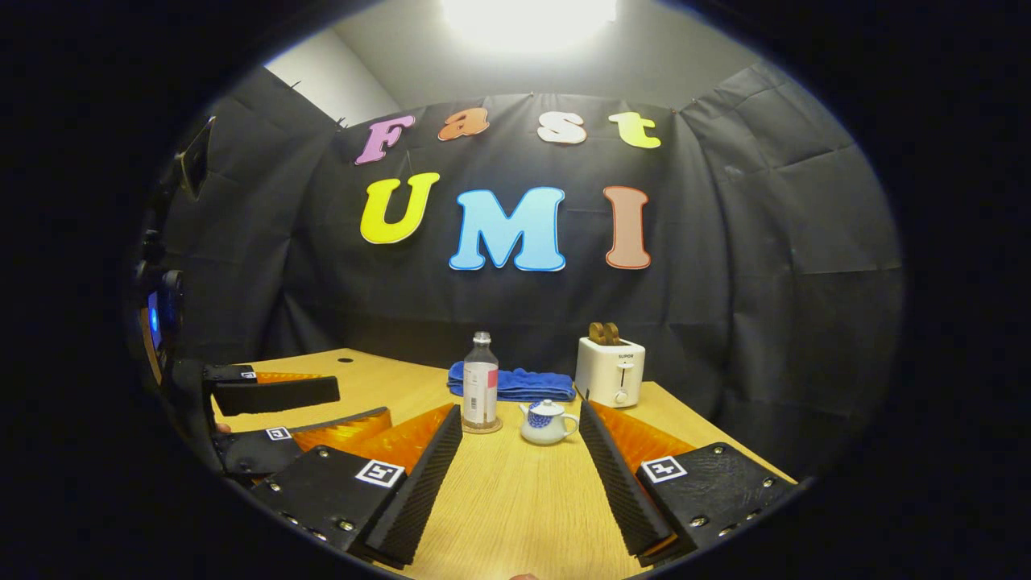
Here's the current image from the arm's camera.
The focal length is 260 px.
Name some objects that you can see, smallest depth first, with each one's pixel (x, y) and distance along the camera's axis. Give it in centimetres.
1. blue and white teapot: [544, 424], 35.8 cm
2. clear plastic bottle: [480, 366], 41.3 cm
3. white toaster: [611, 376], 50.0 cm
4. blue towel: [519, 384], 60.5 cm
5. colorful wall letter: [627, 251], 73.9 cm
6. colorful wall letter: [534, 218], 76.3 cm
7. colorful wall letter: [631, 126], 77.7 cm
8. colorful wall letter: [374, 228], 78.0 cm
9. colorful wall letter: [557, 126], 81.8 cm
10. colorful wall letter: [383, 134], 83.1 cm
11. colorful wall letter: [472, 121], 84.6 cm

